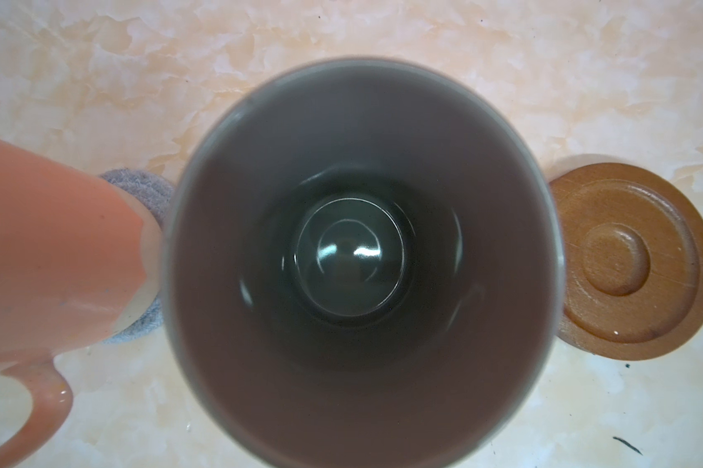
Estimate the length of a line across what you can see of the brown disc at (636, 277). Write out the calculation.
Physical size ≈ 10.7 cm
Opposite edges: (630, 165), (641, 359)
Size in the image = √((641 − 630)² + (359 − 165)²) = 194 px
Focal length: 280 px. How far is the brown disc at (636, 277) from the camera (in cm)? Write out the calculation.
Depth = focal length × physical size ÷ size in the image = 280 × 10.7 ÷ 194 = 15.4 cm
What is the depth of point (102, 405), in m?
0.17
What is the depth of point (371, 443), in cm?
6.3
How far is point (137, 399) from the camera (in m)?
0.17
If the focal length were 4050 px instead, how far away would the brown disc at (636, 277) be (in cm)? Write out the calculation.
Depth = focal length × physical size ÷ size in the image = 4050 × 10.7 ÷ 194 = 223.4 cm
